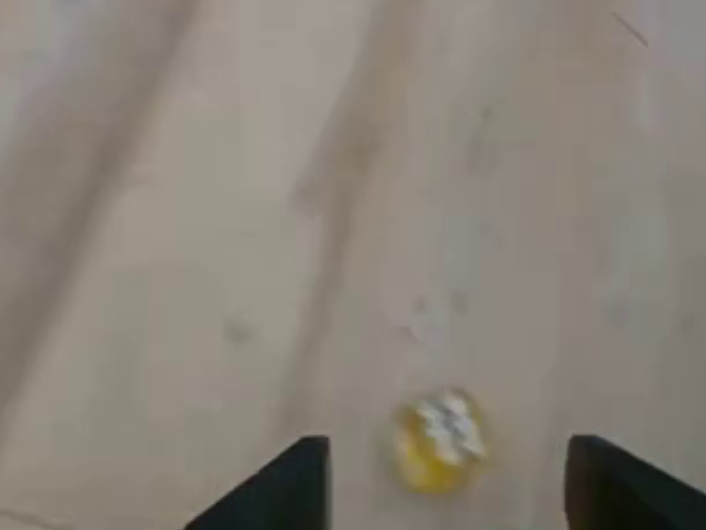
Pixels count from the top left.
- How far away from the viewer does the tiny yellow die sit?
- roughly 6 in
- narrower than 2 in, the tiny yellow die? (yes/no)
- yes
